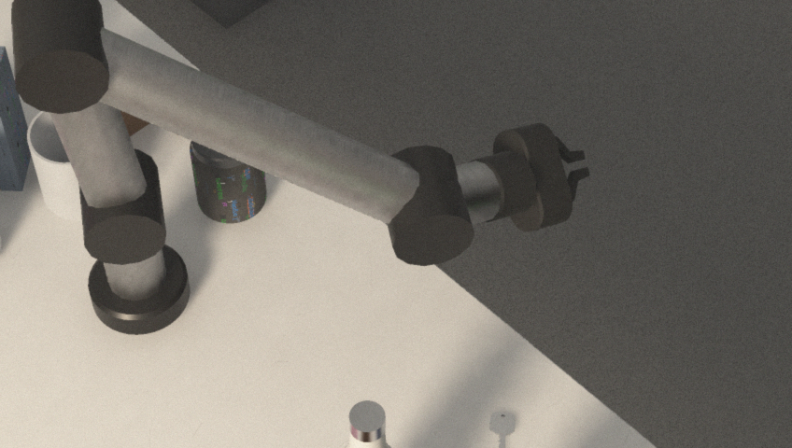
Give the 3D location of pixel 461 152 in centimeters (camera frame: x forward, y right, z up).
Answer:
(266.5, 11.3, 12.2)

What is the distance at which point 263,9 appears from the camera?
287.0cm

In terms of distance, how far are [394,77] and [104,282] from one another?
49.39 inches

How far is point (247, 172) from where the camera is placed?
1.620m

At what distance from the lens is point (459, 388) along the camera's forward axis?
155.9 cm

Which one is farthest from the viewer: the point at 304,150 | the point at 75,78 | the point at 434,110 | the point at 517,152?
the point at 434,110

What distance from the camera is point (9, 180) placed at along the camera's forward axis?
1.693 metres

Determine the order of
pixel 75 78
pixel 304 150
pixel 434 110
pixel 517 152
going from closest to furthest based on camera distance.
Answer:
1. pixel 75 78
2. pixel 304 150
3. pixel 517 152
4. pixel 434 110

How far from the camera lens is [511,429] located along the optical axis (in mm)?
1527

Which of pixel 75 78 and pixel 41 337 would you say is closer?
pixel 75 78

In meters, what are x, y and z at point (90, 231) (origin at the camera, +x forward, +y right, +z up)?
(1.457, -0.287, -0.007)

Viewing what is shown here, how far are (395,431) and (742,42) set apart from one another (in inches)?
60.58

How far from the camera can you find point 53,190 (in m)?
1.651

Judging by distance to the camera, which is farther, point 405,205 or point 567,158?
point 567,158

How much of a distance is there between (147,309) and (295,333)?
0.502ft

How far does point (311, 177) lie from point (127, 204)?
18.7 cm

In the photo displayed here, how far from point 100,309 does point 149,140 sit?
0.254 m

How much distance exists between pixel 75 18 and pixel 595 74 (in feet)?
5.286

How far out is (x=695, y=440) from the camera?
2.328 m

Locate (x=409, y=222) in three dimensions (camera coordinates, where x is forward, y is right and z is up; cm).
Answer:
(141.5, 1.2, 0.1)

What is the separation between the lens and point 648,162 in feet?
8.705

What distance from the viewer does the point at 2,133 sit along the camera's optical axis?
162.9cm
